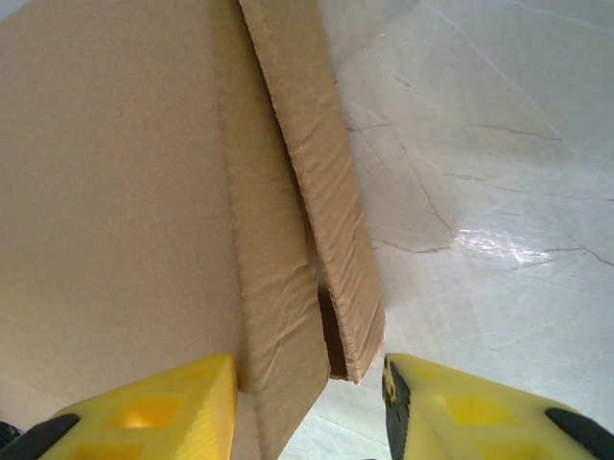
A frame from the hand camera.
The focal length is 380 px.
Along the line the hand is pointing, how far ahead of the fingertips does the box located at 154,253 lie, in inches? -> 1.5 in or so.
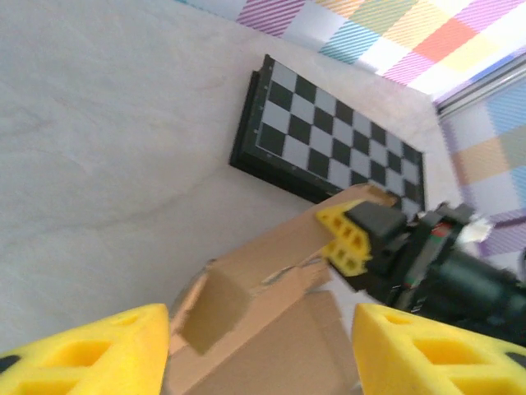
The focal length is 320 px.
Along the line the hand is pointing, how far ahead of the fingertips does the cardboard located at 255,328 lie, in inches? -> 7.8 in or so.
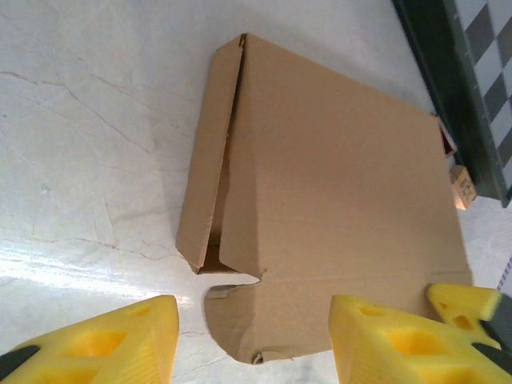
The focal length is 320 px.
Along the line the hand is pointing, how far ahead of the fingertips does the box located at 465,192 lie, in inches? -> 11.6 in or so.
